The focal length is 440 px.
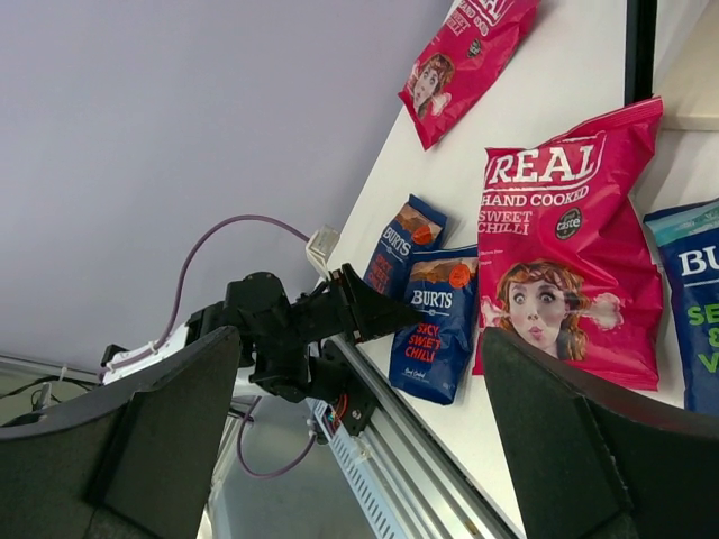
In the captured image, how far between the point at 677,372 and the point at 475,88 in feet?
1.624

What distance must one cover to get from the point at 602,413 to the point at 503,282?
0.378m

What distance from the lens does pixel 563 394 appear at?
0.087m

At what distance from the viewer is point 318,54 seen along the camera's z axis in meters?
0.823

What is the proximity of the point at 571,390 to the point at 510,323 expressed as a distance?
35.7cm

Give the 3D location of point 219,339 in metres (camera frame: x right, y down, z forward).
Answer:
(-0.042, 0.019, 0.127)

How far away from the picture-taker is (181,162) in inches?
31.05

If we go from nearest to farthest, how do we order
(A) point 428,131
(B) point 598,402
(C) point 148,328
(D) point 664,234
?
(B) point 598,402
(D) point 664,234
(A) point 428,131
(C) point 148,328

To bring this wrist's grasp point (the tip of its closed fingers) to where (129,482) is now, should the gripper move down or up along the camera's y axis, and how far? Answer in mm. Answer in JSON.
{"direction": "down", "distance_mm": 18}

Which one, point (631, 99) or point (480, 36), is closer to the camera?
point (631, 99)

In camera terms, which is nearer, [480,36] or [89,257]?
[480,36]

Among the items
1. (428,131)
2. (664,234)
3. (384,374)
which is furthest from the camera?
(428,131)

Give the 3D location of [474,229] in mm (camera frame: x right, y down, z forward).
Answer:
(145, -59, 578)

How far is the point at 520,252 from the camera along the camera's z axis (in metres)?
0.439

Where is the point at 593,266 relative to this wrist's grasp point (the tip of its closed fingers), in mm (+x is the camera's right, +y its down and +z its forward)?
(201, -26, 230)

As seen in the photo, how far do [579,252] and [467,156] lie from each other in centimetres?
29.9

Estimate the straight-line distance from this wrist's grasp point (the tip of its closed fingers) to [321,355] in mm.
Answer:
635

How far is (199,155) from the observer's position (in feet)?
2.616

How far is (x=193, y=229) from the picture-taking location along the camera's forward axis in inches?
32.85

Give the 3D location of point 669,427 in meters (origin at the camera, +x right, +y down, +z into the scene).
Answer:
(0.043, 0.022, 0.062)

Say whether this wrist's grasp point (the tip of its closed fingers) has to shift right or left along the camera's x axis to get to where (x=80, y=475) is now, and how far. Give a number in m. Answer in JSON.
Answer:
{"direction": "left", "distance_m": 0.041}

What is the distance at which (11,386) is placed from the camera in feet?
2.558

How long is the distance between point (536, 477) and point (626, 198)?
0.350m

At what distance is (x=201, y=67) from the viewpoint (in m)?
0.754

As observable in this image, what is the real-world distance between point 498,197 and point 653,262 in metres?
0.162

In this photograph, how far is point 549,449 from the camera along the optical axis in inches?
3.70

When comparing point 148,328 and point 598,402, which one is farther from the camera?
point 148,328
